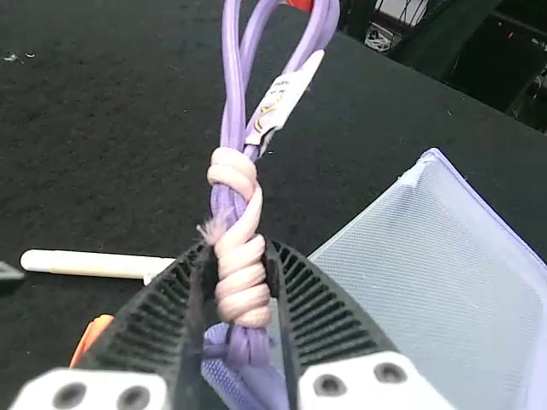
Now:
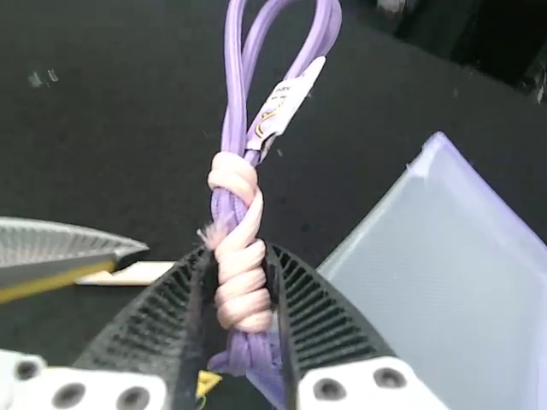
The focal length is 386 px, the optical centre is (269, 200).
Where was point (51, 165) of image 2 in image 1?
[24, 149]
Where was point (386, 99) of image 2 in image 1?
[381, 111]
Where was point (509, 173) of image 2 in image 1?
[503, 190]
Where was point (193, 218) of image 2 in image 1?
[179, 213]
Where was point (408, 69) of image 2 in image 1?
[402, 86]
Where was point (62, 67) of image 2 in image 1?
[46, 53]
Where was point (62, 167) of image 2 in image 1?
[37, 152]
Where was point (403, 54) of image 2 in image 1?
[397, 71]
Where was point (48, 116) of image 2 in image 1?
[25, 100]
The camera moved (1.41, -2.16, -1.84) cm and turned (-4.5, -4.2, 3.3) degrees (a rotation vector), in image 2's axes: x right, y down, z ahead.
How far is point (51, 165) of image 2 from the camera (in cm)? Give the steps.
In image 1: (24, 149)
Lens distortion: small
Corrected for the turn = (24, 149) rotated by (4.5, 4.2, -3.3) degrees = (56, 134)
Disparity in y = 134 - 165 = -31 px
Pixels from centre = 134 - 200 = -66 px
Depth = (focal length · move down - pixels from centre · move ahead) / disparity = (386 · (-2.16) - (-66) · (-1.84)) / (-31) = (-833.76 - 121.44) / (-31) = -955.2 / (-31) = 30.8 cm
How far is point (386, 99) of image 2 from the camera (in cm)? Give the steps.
In image 1: (381, 111)
Lens distortion: small
Corrected for the turn = (381, 111) rotated by (4.5, 4.2, -3.3) degrees = (409, 68)
Disparity in y = 68 - 99 = -31 px
Pixels from centre = 68 - 200 = -132 px
Depth = (focal length · move down - pixels from centre · move ahead) / disparity = (386 · (-2.16) - (-132) · (-1.84)) / (-31) = (-833.76 - 242.88) / (-31) = -1076.64 / (-31) = 34.7 cm
